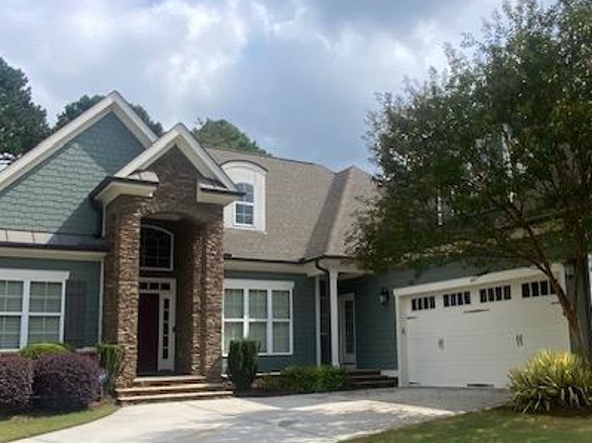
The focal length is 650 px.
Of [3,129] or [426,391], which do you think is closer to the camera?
[426,391]

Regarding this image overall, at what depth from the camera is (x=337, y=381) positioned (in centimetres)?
1679

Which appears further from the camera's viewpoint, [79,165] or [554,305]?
[79,165]

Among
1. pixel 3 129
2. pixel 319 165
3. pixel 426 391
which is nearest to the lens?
pixel 426 391

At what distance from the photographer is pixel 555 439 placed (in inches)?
306

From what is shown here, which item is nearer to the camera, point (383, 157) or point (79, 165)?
point (383, 157)

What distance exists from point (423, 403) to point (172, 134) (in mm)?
9333

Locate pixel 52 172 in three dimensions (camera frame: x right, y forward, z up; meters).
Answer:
(-6.09, 17.23, 1.20)

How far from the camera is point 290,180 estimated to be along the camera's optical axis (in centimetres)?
2240

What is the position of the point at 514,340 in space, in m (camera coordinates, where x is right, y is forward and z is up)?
(5.06, 14.51, -2.75)

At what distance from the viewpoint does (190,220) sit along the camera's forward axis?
17.2m

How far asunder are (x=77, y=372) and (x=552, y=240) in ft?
30.8

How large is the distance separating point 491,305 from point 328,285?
569 cm

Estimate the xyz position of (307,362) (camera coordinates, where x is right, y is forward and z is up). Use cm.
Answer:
(36, 1899, -416)

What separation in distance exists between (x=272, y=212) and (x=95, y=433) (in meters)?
10.8

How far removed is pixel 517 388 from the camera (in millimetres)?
10590

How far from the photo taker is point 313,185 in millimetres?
22676

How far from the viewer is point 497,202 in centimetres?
1078

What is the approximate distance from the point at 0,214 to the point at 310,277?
8.33 meters

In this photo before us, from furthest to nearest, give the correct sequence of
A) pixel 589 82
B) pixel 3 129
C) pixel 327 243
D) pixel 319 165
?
1. pixel 3 129
2. pixel 319 165
3. pixel 327 243
4. pixel 589 82

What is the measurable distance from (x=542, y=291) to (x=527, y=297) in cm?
46

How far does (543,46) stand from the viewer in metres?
10.1

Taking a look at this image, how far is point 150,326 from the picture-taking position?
719 inches
